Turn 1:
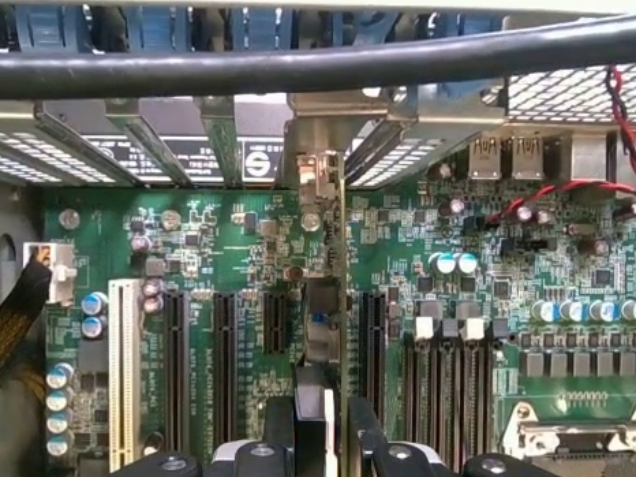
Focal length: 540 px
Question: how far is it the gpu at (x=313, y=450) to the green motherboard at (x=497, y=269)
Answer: 13.6 cm

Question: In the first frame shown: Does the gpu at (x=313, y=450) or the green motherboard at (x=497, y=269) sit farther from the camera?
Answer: The green motherboard

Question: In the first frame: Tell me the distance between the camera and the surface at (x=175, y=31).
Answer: 10.2 cm

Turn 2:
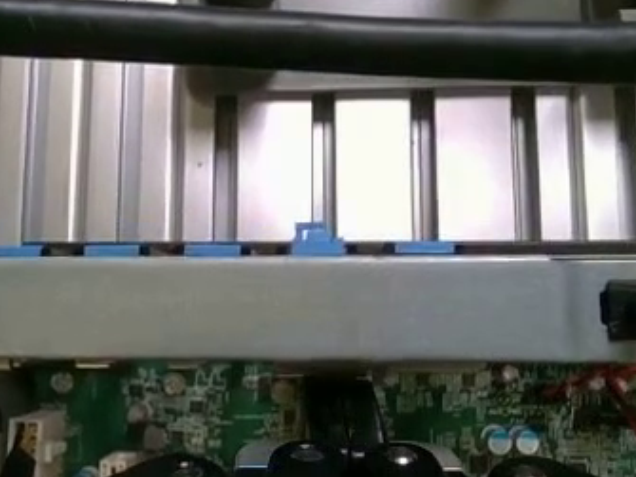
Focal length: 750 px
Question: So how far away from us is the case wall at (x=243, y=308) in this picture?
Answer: 12.1 cm

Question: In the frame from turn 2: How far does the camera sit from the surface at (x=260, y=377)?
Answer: 27.1 cm

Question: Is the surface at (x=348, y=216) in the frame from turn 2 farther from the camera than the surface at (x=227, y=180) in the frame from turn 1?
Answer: Yes

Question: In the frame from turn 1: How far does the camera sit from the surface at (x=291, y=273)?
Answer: 22.6 cm

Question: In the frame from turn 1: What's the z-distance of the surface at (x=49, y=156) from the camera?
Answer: 15.3 cm

